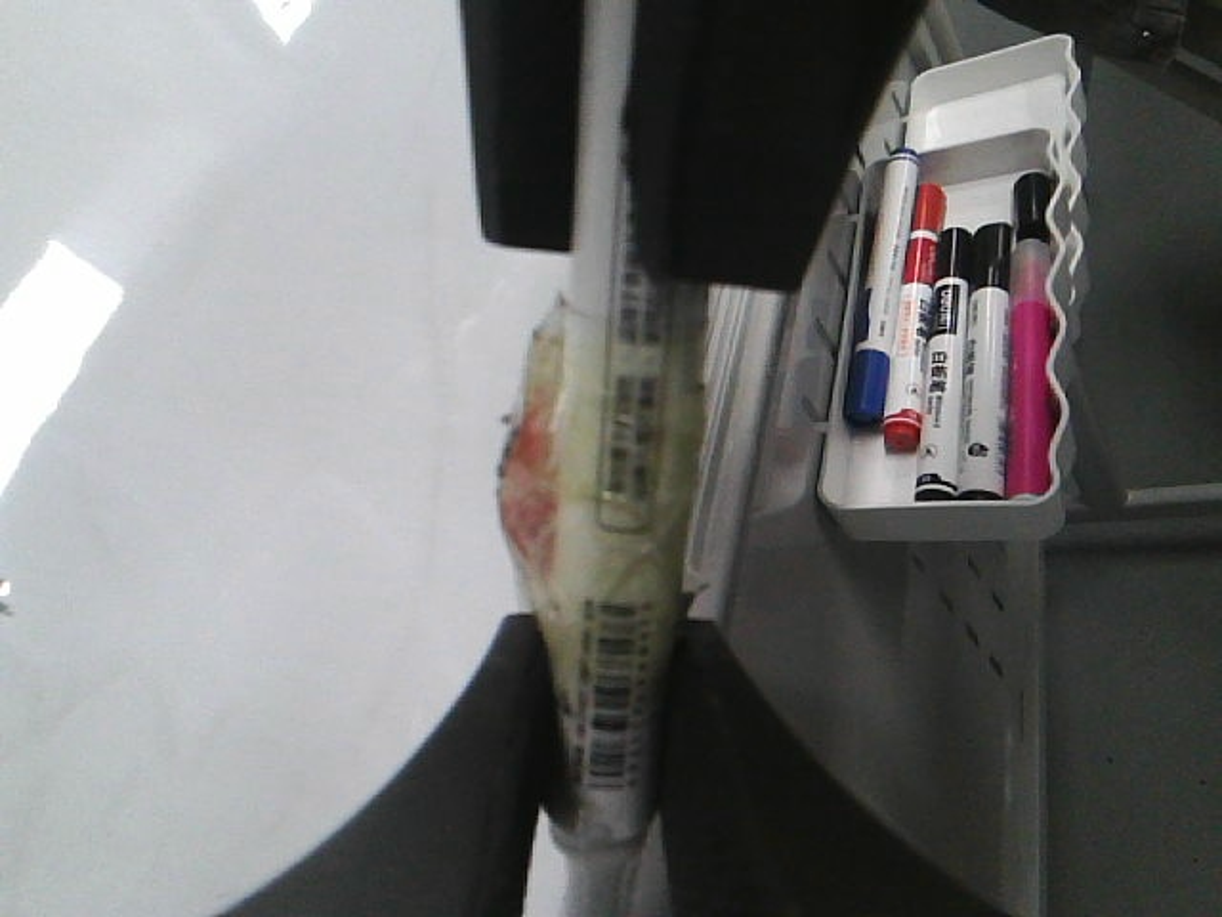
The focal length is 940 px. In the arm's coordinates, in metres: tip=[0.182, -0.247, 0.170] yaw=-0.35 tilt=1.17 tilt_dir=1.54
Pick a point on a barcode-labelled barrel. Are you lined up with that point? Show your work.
Barcode-labelled barrel: at (623, 575)
Where the gripper would land if lowered vertically: (608, 688)
Offset right in the image ≈ 0.019 m
Offset up in the image ≈ -0.003 m
Image right, in the arm's axes = (cos(yaw), sin(yaw)) = (cos(-0.35), sin(-0.35)) = (0.939, -0.343)
Image up, in the arm's axes = (-sin(yaw), cos(yaw)) = (0.343, 0.939)
Move = offset right * image right + offset up * image up = 0.019 * (0.939, -0.343) + (-0.003) * (0.343, 0.939) = (0.017, -0.009) m
Goal = tip + move = (0.182, -0.247) + (0.017, -0.009) = (0.199, -0.256) m
Length of the move = sqrt(0.017^2 + (-0.009)^2) = 0.019 m
Lined up (within 0.02 m)? 0.019 < 0.02, so yes
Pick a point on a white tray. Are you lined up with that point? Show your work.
White tray: at (944, 520)
Where the gripper would land if lowered vertically: (608, 688)
Offset right in the image ≈ 0.001 m
Offset up in the image ≈ 0.147 m
Image right, in the arm's axes = (cos(yaw), sin(yaw)) = (cos(-0.35), sin(-0.35)) = (0.939, -0.343)
Image up, in the arm's axes = (-sin(yaw), cos(yaw)) = (0.343, 0.939)
Move = offset right * image right + offset up * image up = 0.001 * (0.939, -0.343) + 0.147 * (0.343, 0.939) = (0.051, 0.138) m
Goal = tip + move = (0.182, -0.247) + (0.051, 0.138) = (0.233, -0.109) m
Length of the move = sqrt(0.051^2 + 0.138^2) = 0.147 m
Lined up (within 0.02 m)? 0.147 >= 0.02, so no
